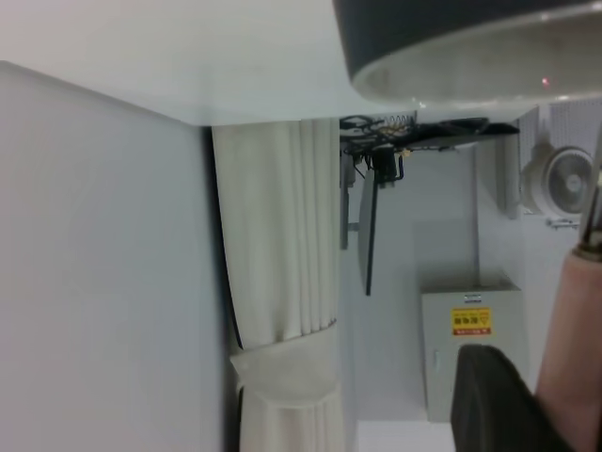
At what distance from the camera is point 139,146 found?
570mm

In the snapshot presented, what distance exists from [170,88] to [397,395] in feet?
7.70

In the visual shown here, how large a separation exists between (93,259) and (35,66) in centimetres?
16.4

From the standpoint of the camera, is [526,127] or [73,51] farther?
[526,127]

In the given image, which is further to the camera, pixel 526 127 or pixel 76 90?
pixel 526 127

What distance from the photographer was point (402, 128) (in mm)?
1376

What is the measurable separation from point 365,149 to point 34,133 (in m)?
1.29

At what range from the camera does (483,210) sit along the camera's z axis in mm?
2402

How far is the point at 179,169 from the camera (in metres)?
0.67

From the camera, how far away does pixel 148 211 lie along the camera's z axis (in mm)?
587

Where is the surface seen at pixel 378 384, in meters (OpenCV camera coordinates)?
(0.375, 0.699, 2.610)

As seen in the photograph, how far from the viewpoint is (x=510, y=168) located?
91.94 inches

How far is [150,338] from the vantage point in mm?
589

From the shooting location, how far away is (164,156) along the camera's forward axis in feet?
2.06

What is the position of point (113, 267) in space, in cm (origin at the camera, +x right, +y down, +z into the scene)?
(-16.4, 3.3, 51.6)

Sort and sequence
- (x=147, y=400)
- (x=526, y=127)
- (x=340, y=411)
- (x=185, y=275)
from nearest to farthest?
(x=147, y=400)
(x=185, y=275)
(x=340, y=411)
(x=526, y=127)

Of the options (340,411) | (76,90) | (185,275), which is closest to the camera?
(76,90)

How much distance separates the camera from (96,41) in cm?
33.9

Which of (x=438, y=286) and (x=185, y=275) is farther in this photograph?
(x=438, y=286)

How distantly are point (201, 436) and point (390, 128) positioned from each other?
88.0 cm

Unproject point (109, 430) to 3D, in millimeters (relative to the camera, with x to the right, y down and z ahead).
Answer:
(-164, 176, 507)

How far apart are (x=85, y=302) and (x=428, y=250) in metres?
2.14

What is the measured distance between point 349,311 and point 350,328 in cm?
8.2
